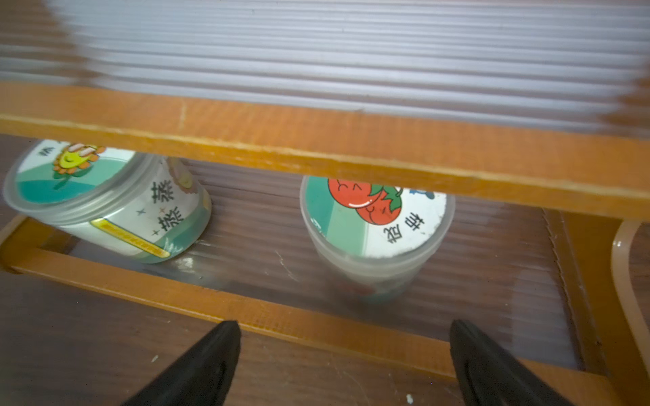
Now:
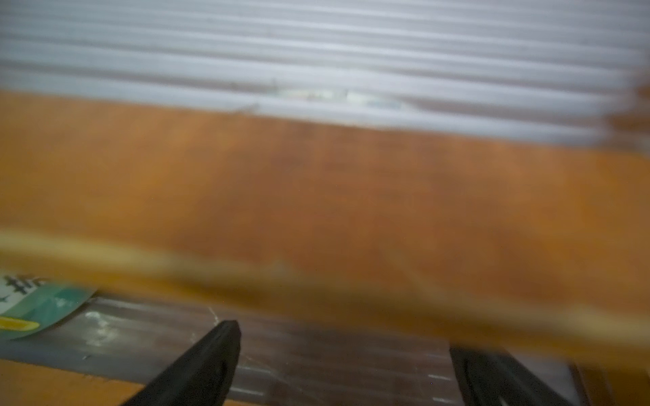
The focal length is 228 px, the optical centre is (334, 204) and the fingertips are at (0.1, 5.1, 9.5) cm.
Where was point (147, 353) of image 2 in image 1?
[237, 278]
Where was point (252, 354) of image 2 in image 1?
[304, 282]
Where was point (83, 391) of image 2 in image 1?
[205, 295]
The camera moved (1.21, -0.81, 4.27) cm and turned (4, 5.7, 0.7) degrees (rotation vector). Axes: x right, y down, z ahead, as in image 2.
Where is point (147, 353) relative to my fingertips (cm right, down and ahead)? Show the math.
Same point in image 1: (237, 278)
Lens distortion: small
Without the rotation = (237, 278) rotated by (-4, -5.7, -0.7) degrees = (207, 302)
Shift in x = 207 − 147 = 60 px
Pixels from centre = 207 − 334 = -127 px
Depth = (focal length × move right − pixels from centre × move ahead) ÷ shift = (228 × 1.21 − (-127) × 4.27) ÷ 60 = (275.88 − (-542.29)) ÷ 60 = 818.17 ÷ 60 = 13.6 cm
Right of the camera ≈ -11.2 cm
Down from the camera ≈ 8.3 cm
Offset = (right, down, depth) − fingertips = (-11.2, 8.3, 13.6) − (0.1, 5.1, 9.5) = (-11.3, 3.2, 4.1) cm
Would the fingertips close on that exact spot? no
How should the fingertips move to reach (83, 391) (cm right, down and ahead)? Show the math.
Same point in image 1: (205, 295)
Lens distortion: small
Without the rotation = (205, 295) rotated by (-4, -5.7, -0.7) degrees = (170, 323)
Shift in x = 170 − 83 = 87 px
Pixels from centre = 170 − 334 = -164 px
Depth = (focal length × move right − pixels from centre × move ahead) ÷ shift = (228 × 1.21 − (-164) × 4.27) ÷ 87 = (275.88 − (-700.28)) ÷ 87 = 976.16 ÷ 87 = 11.2 cm
Right of the camera ≈ -12.4 cm
Down from the camera ≈ 8.6 cm
Offset = (right, down, depth) − fingertips = (-12.4, 8.6, 11.2) − (0.1, 5.1, 9.5) = (-12.5, 3.5, 1.7) cm
Would the fingertips close on that exact spot? no
